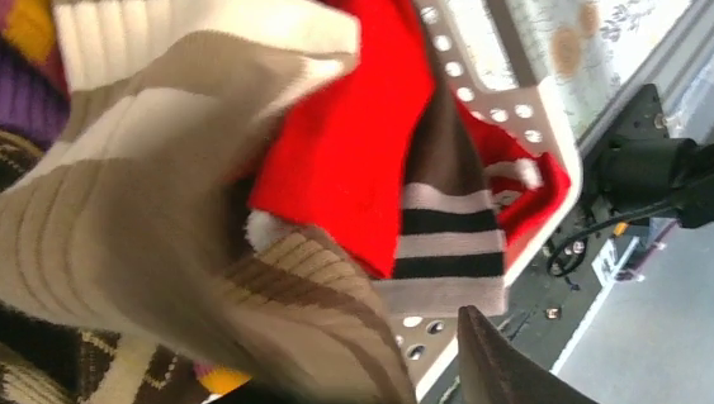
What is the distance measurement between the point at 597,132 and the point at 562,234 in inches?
3.94

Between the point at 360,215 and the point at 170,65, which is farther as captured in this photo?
the point at 360,215

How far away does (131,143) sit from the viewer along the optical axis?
0.393ft

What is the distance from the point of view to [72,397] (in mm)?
171

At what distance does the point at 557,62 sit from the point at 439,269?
0.807 feet

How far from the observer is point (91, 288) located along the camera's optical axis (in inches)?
4.09

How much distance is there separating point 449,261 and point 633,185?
0.247 meters

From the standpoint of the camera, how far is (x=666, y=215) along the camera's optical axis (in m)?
0.388

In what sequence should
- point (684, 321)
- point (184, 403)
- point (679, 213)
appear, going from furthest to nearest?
point (684, 321), point (679, 213), point (184, 403)

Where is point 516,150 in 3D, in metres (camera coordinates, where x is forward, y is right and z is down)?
(0.277, 0.083, -0.027)

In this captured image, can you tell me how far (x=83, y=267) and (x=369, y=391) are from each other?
0.188ft

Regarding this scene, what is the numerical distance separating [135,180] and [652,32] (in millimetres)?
508

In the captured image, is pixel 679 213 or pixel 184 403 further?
pixel 679 213

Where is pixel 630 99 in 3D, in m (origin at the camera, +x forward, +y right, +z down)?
(0.459, 0.240, -0.090)

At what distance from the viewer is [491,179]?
0.285m

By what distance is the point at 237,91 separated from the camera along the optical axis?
0.442 ft

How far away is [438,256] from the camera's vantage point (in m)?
0.230

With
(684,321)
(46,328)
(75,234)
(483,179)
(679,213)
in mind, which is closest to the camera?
(75,234)

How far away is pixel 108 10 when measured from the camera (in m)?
0.149

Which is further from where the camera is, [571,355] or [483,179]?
[571,355]

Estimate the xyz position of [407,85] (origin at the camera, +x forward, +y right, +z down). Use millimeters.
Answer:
(218, 20, -46)

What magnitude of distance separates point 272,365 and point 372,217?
0.109 meters

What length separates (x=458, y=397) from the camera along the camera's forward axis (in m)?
0.353
